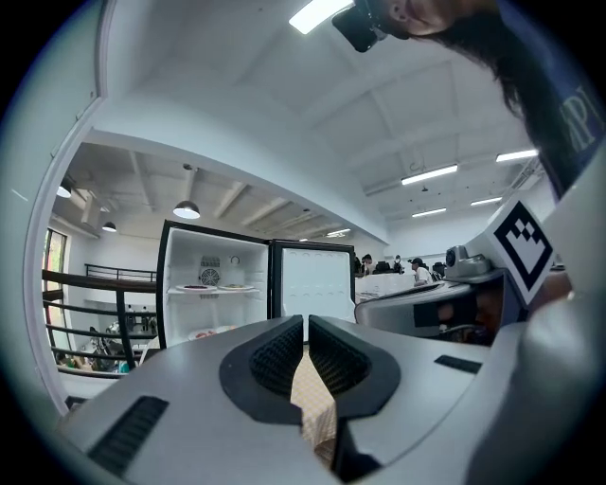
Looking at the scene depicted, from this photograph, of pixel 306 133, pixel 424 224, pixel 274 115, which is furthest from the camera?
pixel 424 224

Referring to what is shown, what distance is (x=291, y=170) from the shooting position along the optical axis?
2.02 metres

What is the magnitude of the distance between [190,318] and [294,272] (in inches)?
20.07

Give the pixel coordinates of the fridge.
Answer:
(213, 284)

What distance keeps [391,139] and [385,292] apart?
3.00 meters

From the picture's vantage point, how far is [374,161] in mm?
3023

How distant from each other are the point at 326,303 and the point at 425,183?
4.56 metres

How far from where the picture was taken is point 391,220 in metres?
5.21

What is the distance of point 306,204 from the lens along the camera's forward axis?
7.730 feet

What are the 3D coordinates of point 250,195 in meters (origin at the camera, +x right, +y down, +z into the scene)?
(-1.616, -1.402, 4.008)

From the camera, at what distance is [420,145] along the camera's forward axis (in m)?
2.23

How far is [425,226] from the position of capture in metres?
4.31

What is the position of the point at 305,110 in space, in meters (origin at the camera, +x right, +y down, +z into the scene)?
(0.015, -2.383, 2.029)

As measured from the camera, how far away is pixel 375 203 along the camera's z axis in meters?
4.50

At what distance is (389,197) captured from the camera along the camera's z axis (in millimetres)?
4093

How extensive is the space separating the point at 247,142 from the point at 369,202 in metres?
3.95

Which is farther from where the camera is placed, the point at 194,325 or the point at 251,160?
the point at 251,160

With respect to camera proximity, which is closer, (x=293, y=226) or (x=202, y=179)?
(x=202, y=179)
